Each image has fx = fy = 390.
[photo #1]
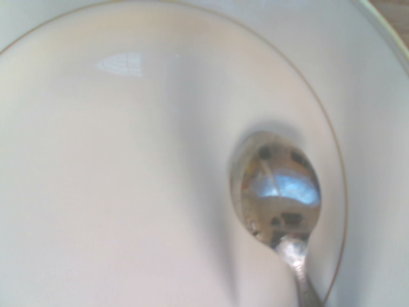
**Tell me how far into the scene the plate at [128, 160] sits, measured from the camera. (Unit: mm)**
178

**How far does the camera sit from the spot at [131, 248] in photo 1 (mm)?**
174

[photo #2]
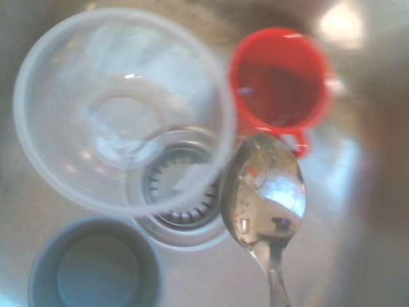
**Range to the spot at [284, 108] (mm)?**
392

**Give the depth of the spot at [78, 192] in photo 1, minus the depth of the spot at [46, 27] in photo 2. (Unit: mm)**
-191

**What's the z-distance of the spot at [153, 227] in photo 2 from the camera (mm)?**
353

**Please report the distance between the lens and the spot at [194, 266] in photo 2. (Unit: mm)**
353

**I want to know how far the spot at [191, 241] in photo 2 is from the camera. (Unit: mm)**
357

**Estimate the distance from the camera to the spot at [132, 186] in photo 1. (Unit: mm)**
177

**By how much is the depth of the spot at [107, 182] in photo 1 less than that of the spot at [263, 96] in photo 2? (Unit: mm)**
217

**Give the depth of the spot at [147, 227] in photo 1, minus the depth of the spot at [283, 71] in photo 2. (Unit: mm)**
-205

